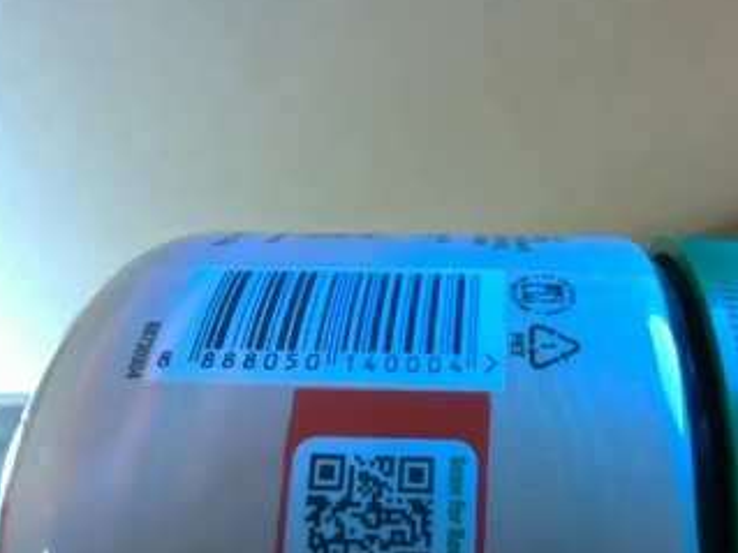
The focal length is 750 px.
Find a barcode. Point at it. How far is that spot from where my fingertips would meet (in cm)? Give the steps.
Where the fingertips would meet: pixel (475, 525), depth ≈ 9.5 cm
Barcode: pixel (285, 320), depth ≈ 7.0 cm
Ahead = object depth - fingertip depth = 7.0 - 9.5 = -2.5 cm
Right of the fingertips ≈ -1.8 cm
Down from the fingertips ≈ -2.8 cm
Distance = sqrt(ahead^2 + right^2 + down^2) = sqrt((-2.5)^2 + (-1.8)^2 + (-2.8)^2) = 4.2 cm
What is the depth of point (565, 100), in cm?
35.9
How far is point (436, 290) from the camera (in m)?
0.073
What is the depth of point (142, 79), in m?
0.244
